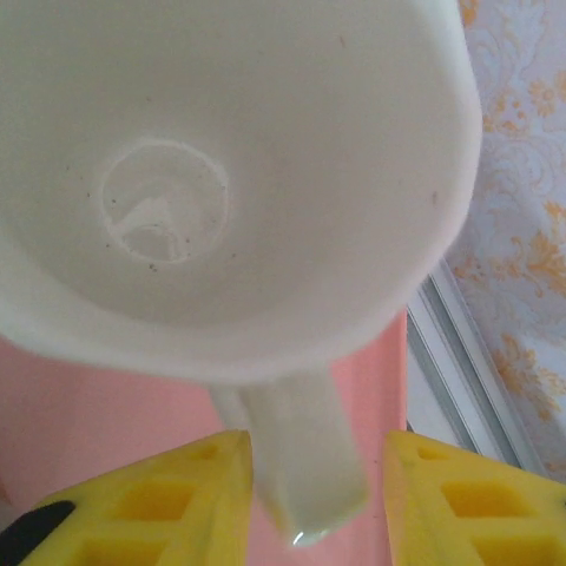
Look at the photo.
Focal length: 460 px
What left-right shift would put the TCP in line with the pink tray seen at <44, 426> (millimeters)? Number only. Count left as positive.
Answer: +89
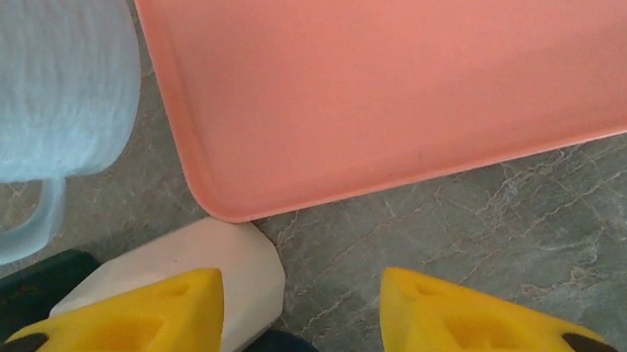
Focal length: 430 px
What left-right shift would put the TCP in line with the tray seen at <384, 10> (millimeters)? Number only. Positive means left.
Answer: -42
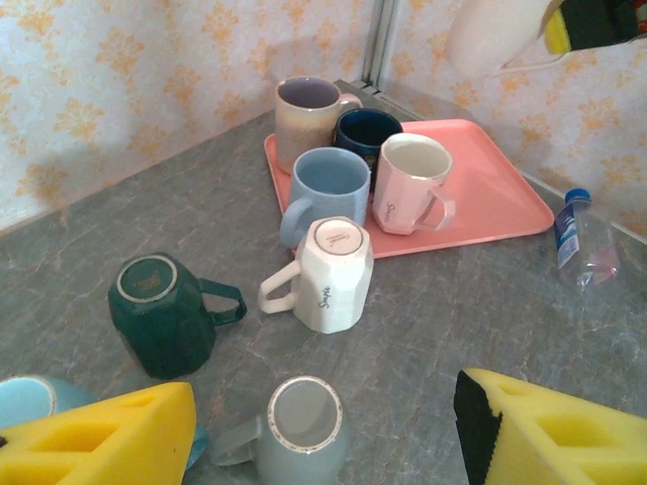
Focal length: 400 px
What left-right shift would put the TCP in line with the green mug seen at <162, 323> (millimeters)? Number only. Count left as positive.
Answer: +131
